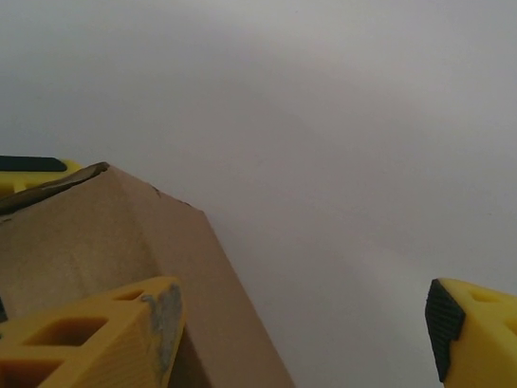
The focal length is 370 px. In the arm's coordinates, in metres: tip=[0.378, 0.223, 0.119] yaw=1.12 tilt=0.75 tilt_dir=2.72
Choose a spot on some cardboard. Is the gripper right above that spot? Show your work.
Cardboard: at (101, 227)
Going straight down, the gripper lands at: (312, 286)
Gap right in the picture ≈ -0.060 m
Gap up in the picture ≈ 0.020 m
Picture right, in the arm's axes = (cos(yaw), sin(yaw)) = (cos(1.12), sin(1.12)) = (0.436, 0.900)
Picture up, in the arm's axes = (-sin(yaw), cos(yaw)) = (-0.900, 0.436)
Move = gap right × picture right + gap up × picture up = -0.060 × (0.436, 0.900) + 0.020 × (-0.900, 0.436) = (-0.044, -0.045) m
Target = tip + move = (0.378, 0.223) + (-0.044, -0.045) = (0.334, 0.178) m
Length of the move = √((-0.044)² + (-0.045)²) = 0.063 m
Lined up (within 0.02 m)? 0.063 ≥ 0.02, so no
